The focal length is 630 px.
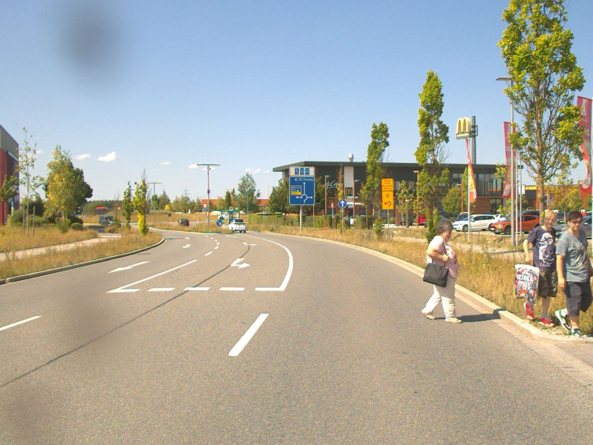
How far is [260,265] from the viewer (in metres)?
19.8

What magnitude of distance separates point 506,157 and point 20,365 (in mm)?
30851

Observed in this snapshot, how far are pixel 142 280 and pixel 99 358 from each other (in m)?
8.96

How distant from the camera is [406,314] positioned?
1002 cm

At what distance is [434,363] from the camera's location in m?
6.68

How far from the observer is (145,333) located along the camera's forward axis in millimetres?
8432

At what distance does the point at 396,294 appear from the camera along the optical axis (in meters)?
12.6

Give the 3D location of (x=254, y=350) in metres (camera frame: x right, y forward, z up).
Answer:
(-0.48, 7.33, -1.41)

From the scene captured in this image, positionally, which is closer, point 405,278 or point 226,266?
point 405,278

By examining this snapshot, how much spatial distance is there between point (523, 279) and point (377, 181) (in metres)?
25.0

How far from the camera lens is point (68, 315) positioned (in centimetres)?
1028

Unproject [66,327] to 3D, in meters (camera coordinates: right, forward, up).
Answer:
(-3.16, 8.82, -1.38)

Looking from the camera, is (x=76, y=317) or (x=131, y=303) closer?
(x=76, y=317)

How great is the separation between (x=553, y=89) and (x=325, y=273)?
25.8 ft

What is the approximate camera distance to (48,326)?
9.17m

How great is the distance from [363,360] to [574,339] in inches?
110

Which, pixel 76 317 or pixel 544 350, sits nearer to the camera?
pixel 544 350

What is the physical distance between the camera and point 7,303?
12.2 m

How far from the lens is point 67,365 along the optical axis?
263 inches

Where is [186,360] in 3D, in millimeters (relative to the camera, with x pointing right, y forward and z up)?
(-1173, 6798, -1407)

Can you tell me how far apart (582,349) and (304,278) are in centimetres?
910

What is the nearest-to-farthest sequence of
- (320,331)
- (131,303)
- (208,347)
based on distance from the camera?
(208,347) → (320,331) → (131,303)

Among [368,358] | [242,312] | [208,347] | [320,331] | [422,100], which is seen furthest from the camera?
[422,100]
